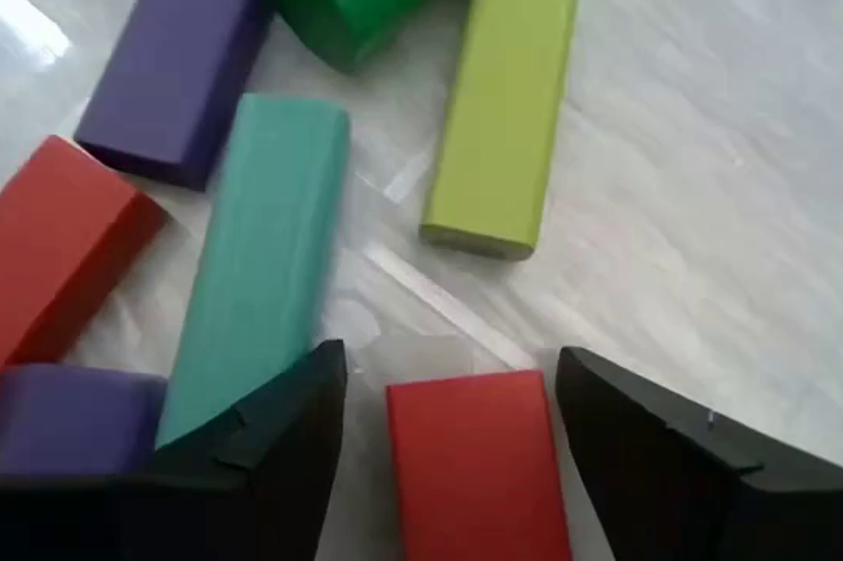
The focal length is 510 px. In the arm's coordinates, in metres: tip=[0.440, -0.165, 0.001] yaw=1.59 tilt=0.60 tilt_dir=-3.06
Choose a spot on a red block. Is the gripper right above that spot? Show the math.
Red block: at (472, 469)
Going straight down, the gripper lands at: (453, 367)
Gap right in the picture ≈ 0.003 m
Gap up in the picture ≈ -0.020 m
Picture right, in the arm's axes = (cos(yaw), sin(yaw)) = (cos(1.59), sin(1.59)) = (-0.019, 1.000)
Picture up, in the arm's axes = (-sin(yaw), cos(yaw)) = (-1.000, -0.019)
Move = gap right × picture right + gap up × picture up = 0.003 × (-0.019, 1.000) + (-0.020) × (-1.000, -0.019) = (0.020, 0.003) m
Target = tip + move = (0.440, -0.165) + (0.020, 0.003) = (0.460, -0.162) m
Distance to move = √(0.020² + 0.003²) = 0.02022 m
Lined up (within 0.02 m)? 0.02022 ≥ 0.02, so no
